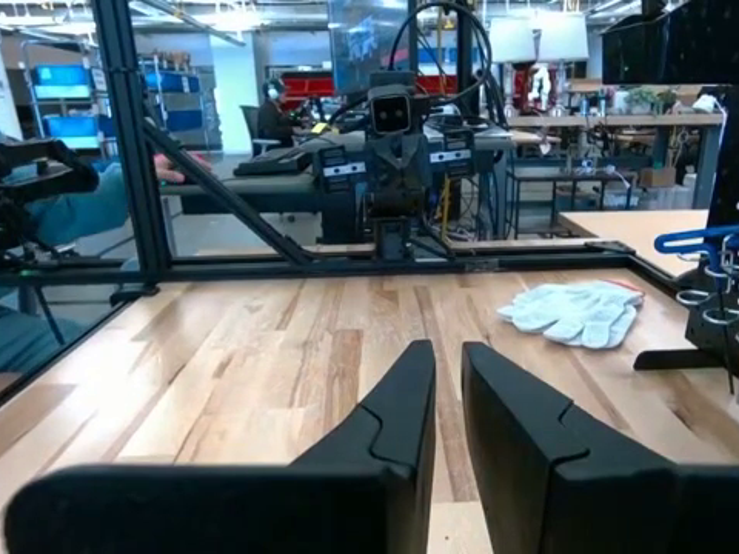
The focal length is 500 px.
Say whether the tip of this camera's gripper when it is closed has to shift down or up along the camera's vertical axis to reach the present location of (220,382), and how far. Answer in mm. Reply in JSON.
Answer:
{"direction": "down", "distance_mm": 82}

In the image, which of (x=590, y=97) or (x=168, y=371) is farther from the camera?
(x=590, y=97)

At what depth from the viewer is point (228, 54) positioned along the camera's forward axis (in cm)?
408.2

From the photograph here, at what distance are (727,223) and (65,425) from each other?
581 mm

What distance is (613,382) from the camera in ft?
1.465

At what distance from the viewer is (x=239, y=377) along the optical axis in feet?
1.613

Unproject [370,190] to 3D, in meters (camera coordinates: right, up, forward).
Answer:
(0.002, 0.103, 0.593)

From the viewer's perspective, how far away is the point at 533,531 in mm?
67

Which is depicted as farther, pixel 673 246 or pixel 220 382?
pixel 220 382

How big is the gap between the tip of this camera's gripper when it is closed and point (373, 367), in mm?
397

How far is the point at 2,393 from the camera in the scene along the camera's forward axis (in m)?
0.478

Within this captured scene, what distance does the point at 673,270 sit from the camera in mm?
681

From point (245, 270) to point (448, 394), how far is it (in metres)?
0.438

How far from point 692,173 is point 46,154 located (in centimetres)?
326.2

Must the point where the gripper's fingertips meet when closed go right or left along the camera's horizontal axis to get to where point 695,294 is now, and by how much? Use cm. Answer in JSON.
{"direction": "right", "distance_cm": 26.3}

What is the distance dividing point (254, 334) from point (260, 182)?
62.2 cm

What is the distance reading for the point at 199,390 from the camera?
47.4 cm

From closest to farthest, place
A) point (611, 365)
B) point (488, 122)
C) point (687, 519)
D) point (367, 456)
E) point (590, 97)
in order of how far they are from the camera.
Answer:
point (687, 519) → point (367, 456) → point (611, 365) → point (488, 122) → point (590, 97)

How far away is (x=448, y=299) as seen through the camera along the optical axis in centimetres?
66.2

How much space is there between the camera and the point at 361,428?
67mm

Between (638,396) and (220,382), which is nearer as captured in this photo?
(638,396)

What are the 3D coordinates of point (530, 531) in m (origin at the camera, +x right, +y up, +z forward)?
(0.022, -0.035, 0.067)

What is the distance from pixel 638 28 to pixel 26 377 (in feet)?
2.016

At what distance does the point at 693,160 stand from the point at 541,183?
939 millimetres

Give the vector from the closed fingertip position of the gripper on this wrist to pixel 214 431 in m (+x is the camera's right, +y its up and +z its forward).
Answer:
(-0.143, -0.107, 0.304)

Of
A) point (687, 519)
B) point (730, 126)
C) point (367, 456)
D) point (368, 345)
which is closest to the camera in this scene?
point (687, 519)

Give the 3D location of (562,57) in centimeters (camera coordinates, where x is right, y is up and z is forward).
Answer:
(103.2, 117.1, 259.6)
